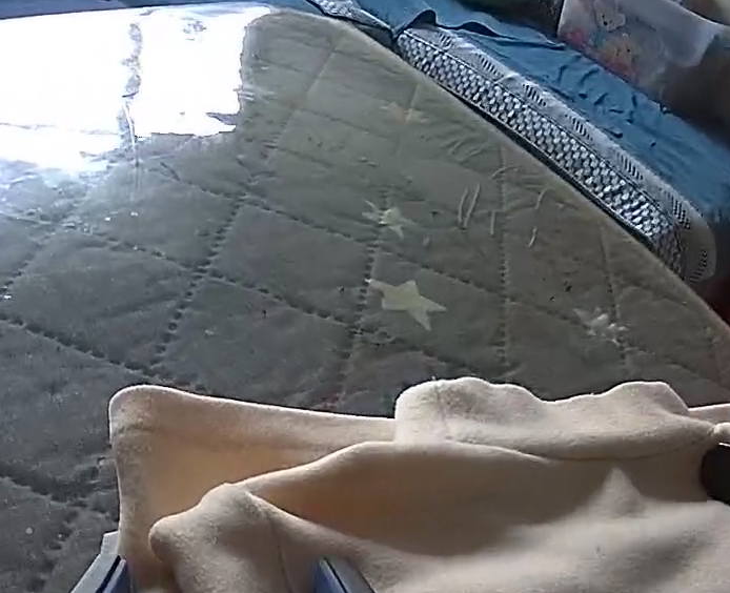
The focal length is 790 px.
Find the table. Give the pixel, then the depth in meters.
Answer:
(8, 298), 0.228 meters

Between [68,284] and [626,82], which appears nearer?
[68,284]

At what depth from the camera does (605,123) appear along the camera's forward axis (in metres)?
1.492

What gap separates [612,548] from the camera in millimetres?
189

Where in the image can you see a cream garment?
(533,538)

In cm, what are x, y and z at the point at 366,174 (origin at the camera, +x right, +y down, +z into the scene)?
(0.2, -5.6, 35.8)

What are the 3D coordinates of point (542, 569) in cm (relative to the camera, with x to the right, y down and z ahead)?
(4.5, 6.5, 18.1)

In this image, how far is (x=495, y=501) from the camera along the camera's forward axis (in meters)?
0.193

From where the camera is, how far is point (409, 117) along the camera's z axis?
1.406ft

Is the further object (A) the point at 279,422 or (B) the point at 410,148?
(B) the point at 410,148

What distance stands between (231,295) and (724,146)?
166.3 cm

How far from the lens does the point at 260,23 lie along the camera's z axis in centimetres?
48.5

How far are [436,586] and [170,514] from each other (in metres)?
0.064

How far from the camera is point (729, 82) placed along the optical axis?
1.774 meters

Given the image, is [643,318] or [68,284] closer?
[68,284]

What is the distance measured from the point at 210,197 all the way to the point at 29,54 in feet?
0.513

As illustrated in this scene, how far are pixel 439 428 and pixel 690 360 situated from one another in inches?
6.65

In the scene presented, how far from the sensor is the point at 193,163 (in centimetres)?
32.1

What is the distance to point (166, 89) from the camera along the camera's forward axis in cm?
37.0
